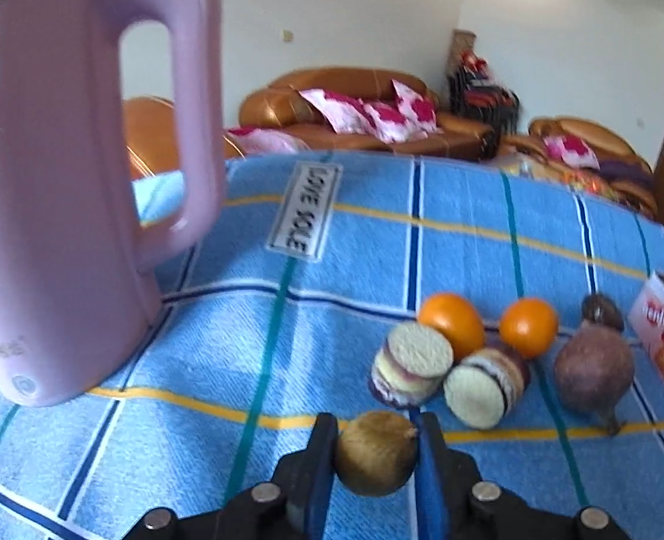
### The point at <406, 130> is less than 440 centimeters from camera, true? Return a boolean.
True

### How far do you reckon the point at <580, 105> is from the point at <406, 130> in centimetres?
243

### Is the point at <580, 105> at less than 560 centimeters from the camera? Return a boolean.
True

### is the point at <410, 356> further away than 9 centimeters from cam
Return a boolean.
True

